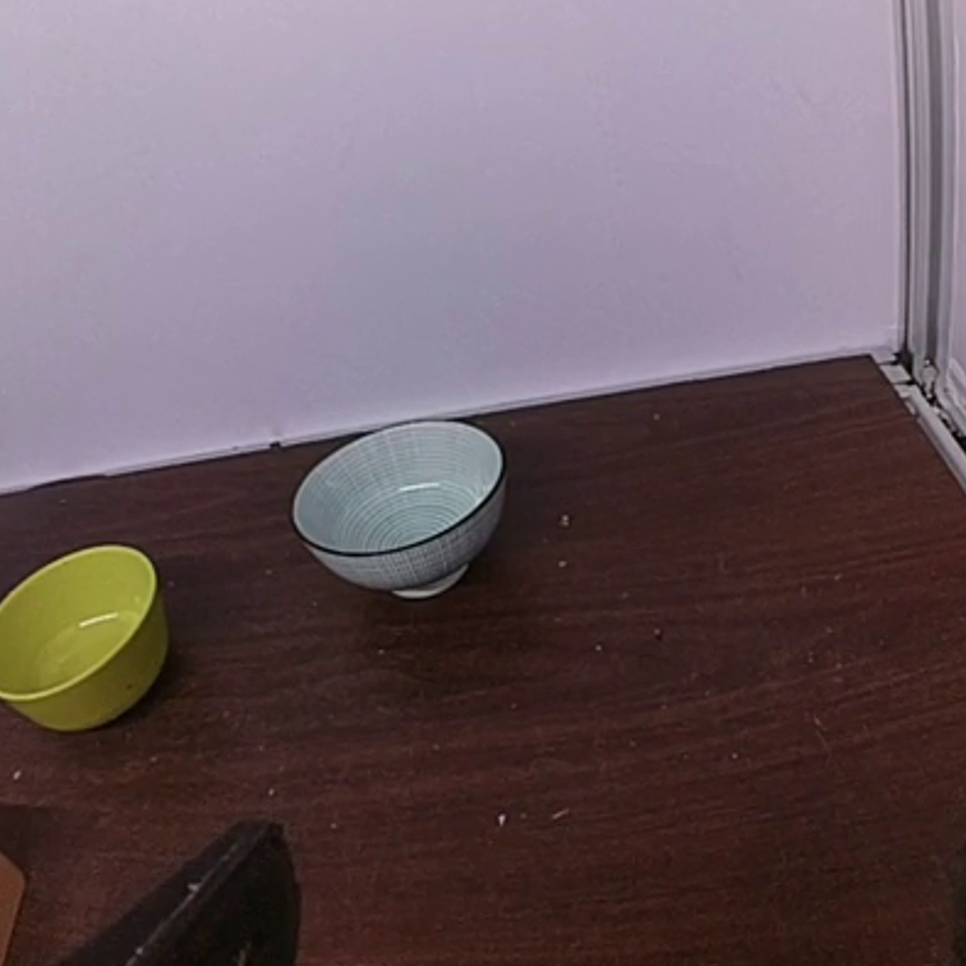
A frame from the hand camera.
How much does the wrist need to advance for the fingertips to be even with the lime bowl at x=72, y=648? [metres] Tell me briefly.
About 0.245m.
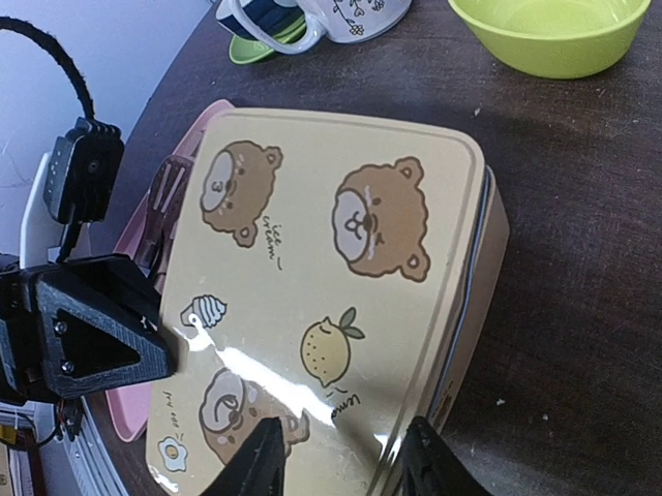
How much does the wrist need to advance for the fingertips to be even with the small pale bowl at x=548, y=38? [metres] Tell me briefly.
About 0.074m.
